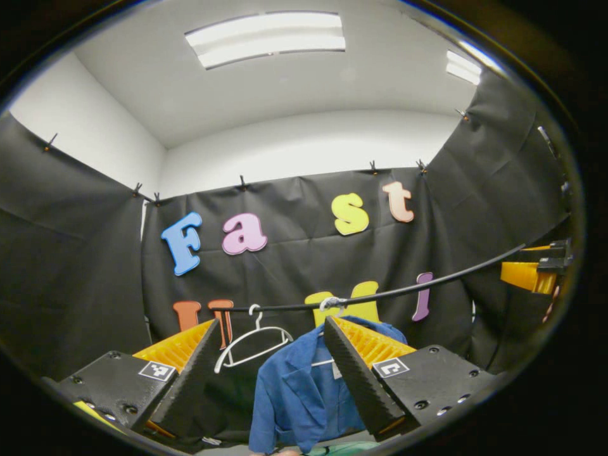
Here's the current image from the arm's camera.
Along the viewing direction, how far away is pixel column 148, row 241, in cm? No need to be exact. 82 centimeters
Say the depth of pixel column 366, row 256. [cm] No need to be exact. 88 centimeters
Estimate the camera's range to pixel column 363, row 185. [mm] 1065 millimeters
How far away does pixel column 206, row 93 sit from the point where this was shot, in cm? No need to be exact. 146 centimeters
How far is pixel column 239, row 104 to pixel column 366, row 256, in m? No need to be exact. 2.10 meters
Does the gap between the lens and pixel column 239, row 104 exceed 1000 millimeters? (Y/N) Y
